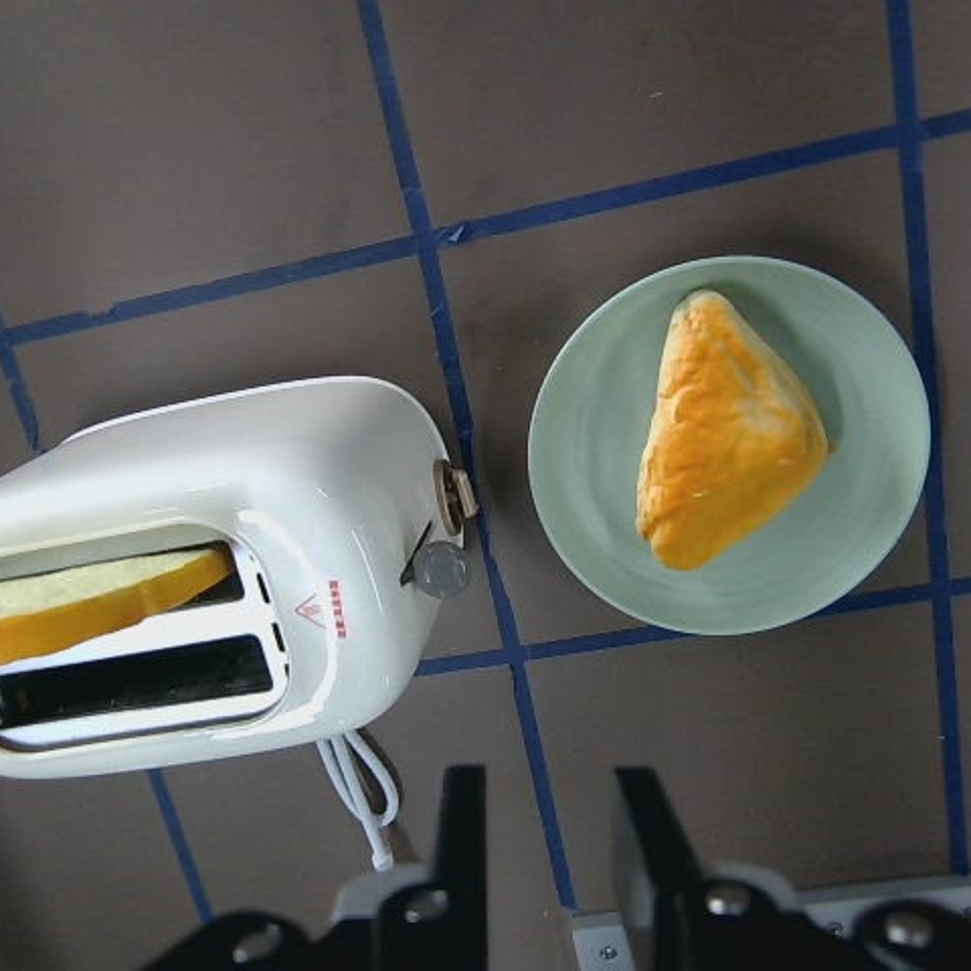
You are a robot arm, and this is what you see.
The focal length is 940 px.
Query: What would it take, sideways and vertically, for the arm to point at the toaster @ (306, 474)? (in centimetres) Leave out the unit. Positive means right and up.
Result: (-8.0, +4.4)
